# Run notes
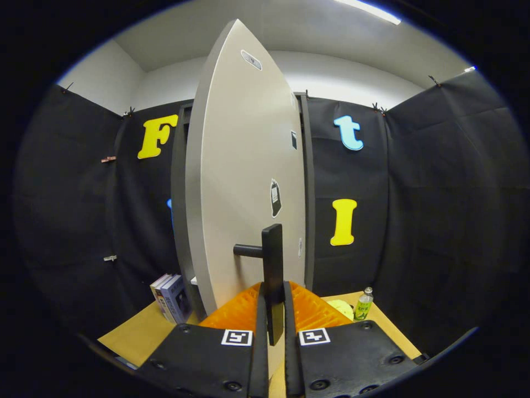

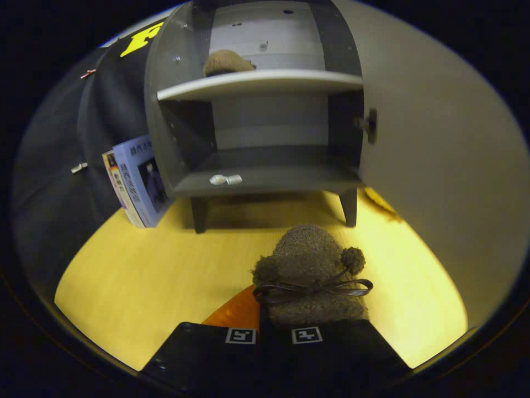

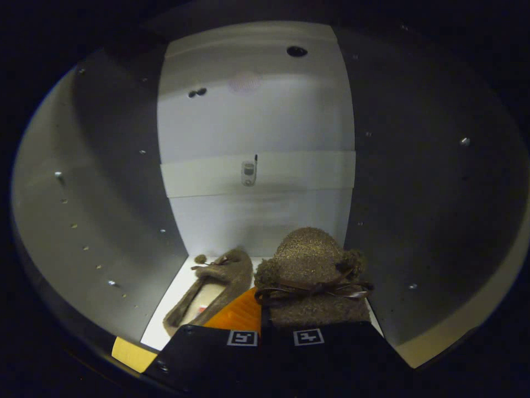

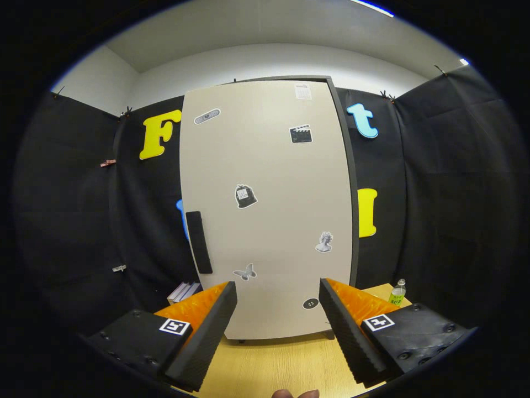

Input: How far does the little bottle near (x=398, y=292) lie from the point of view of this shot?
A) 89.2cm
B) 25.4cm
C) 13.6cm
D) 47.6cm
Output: D)
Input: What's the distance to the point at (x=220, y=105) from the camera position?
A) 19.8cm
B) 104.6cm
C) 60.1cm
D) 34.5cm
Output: D)
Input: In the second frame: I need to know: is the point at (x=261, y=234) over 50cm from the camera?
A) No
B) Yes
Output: A)
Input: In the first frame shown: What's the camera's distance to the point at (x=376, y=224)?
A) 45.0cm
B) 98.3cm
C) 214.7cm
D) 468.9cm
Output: B)
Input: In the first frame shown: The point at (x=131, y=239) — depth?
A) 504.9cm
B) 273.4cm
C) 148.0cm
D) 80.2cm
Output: D)
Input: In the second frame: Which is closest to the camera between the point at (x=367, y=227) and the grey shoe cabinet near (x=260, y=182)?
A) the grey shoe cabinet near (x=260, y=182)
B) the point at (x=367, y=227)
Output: A)
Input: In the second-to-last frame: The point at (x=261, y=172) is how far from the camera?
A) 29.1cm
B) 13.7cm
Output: A)
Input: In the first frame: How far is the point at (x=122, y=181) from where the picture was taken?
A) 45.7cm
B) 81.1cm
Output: B)
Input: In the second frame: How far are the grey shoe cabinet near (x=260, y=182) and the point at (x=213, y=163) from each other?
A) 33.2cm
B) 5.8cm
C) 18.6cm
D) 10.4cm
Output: C)
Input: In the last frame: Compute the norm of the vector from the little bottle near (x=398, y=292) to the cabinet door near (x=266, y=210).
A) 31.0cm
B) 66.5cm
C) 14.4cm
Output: B)
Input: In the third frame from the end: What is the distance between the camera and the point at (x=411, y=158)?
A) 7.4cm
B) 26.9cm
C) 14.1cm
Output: C)
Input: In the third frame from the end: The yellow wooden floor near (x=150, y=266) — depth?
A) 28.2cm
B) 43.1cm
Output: A)
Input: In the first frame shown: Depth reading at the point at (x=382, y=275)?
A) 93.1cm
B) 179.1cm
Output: A)
